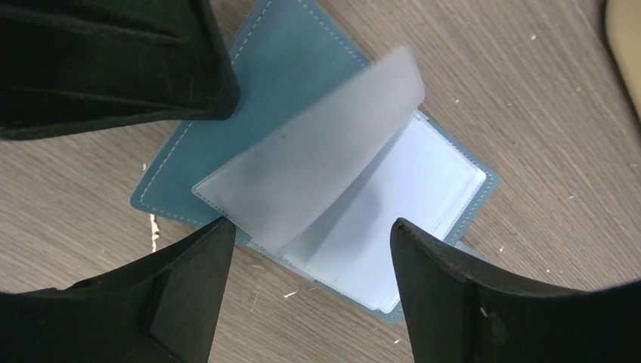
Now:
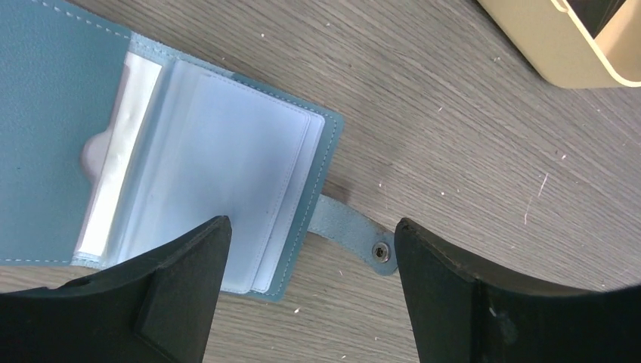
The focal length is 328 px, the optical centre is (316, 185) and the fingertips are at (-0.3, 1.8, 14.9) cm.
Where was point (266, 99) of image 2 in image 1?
[448, 149]
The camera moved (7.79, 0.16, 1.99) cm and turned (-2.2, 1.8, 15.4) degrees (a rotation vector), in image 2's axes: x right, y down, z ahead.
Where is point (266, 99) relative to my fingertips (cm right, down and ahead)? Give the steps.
Match in image 1: (448, 149)
Lens distortion: small
With the camera's turn undone = (448, 149) rotated by (2.2, -1.8, -15.4) degrees = (421, 105)
Disparity in x = 421 - 266 = 155 px
Pixels from centre = 421 - 316 = 105 px
Depth = (focal length * move right - pixels from centre * move ahead) / disparity = (328 * 7.79 - 105 * 1.99) / 155 = (2555.12 - 208.95) / 155 = 2346.17 / 155 = 15.1 cm
Right of the camera = (x - centre x) * depth / focal length = (266 - 316) * 15.1 / 328 = -2.3 cm
Down from the camera = (y - centre y) * depth / focal length = (99 - 185) * 15.1 / 328 = -4.0 cm
From the fingertips = (right, down, depth) - fingertips = (-2.3, -4.0, 15.1) - (-0.3, 1.8, 14.9) = (-2.0, -5.8, 0.2) cm
If I closed now, would that point be between the fingertips? no
